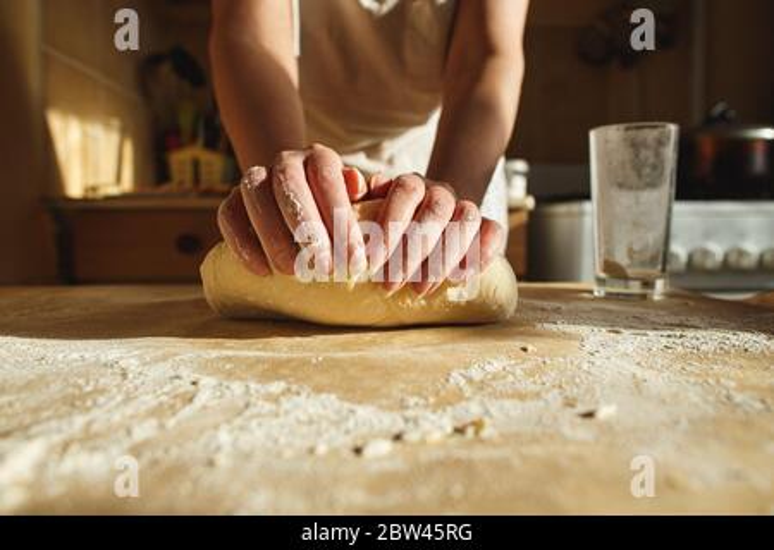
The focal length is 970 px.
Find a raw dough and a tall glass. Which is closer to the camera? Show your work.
Raw dough: at (353, 299), depth ≈ 64.7 cm
Tall glass: at (633, 207), depth ≈ 79.9 cm
Compare the depths: 64.7 < 79.9
Closer to the camera: raw dough
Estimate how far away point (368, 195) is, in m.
0.654
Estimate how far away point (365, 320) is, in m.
0.657
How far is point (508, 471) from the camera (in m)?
0.432
